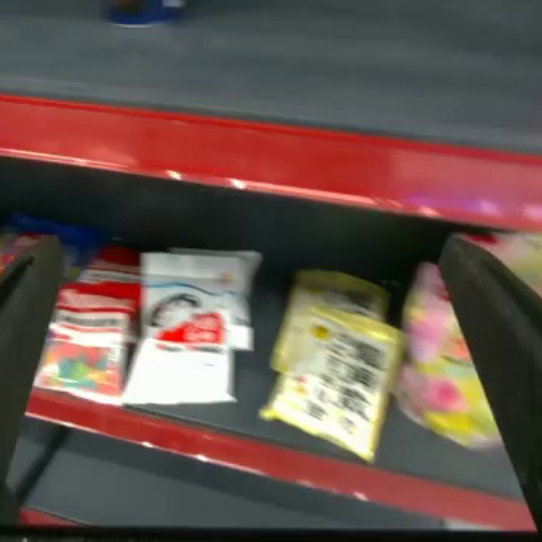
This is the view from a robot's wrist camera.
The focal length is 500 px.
to get centred horizontally in the frame, the white packet at (188, 325) needs to go right.
The side of the image the yellow-green packet at (334, 369) must move toward to reach the white packet at (188, 325) is the left.
Moving the yellow-green packet at (334, 369) over to the red-and-white packet at (85, 339) requires a horizontal shift in the frame to the left.
